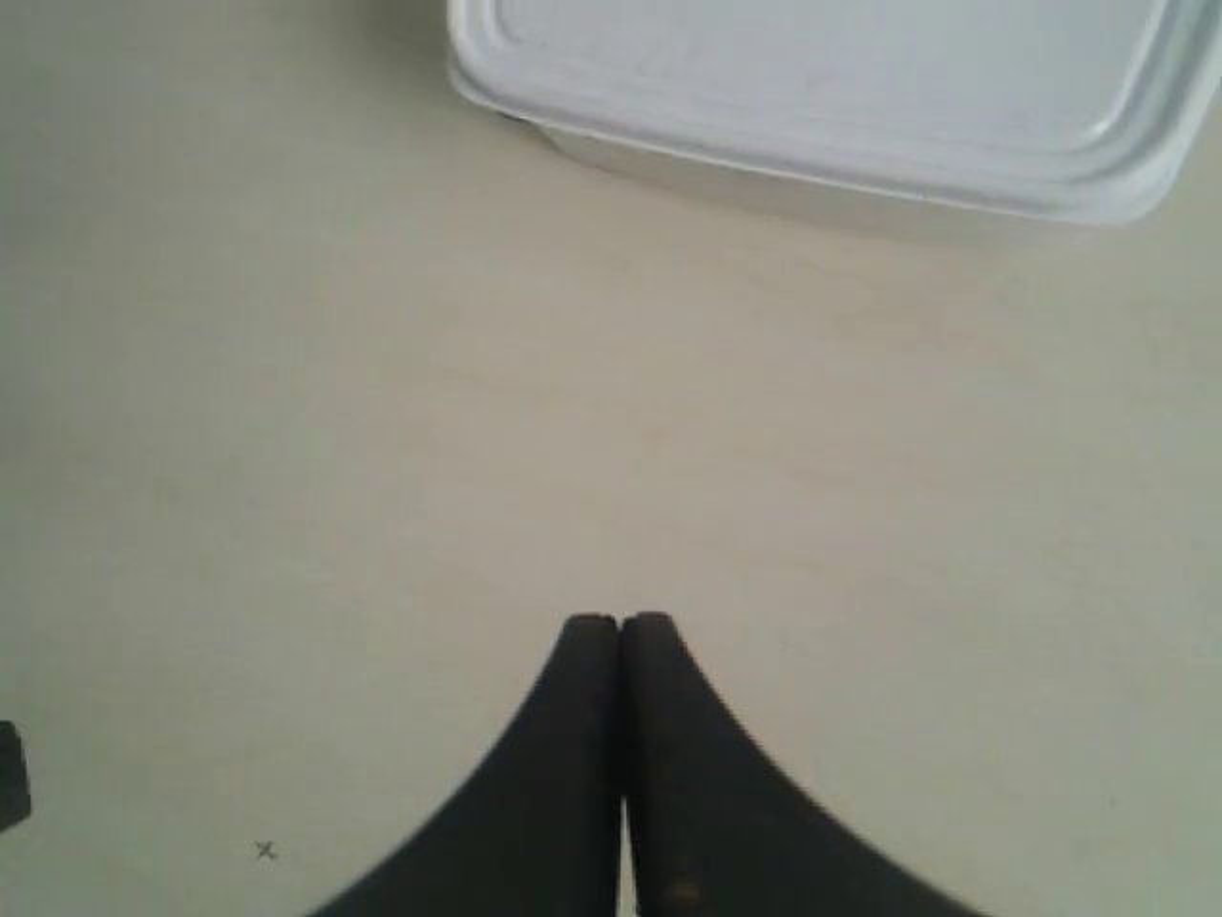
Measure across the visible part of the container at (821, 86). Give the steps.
Actual span ≈ 16.6 cm
Opposite edges: (516, 120), (1205, 120)
Span in pixels = 1205 − 516 = 689 px
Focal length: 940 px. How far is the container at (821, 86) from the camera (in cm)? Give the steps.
Distance = focal length × actual span ÷ span in pixels = 940 × 16.6 ÷ 689 = 22.6 cm
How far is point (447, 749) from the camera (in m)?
0.321
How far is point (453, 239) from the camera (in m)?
0.335
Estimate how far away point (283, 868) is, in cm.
33.7
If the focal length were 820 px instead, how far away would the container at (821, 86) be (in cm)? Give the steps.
Distance = focal length × actual span ÷ span in pixels = 820 × 16.6 ÷ 689 = 19.8 cm
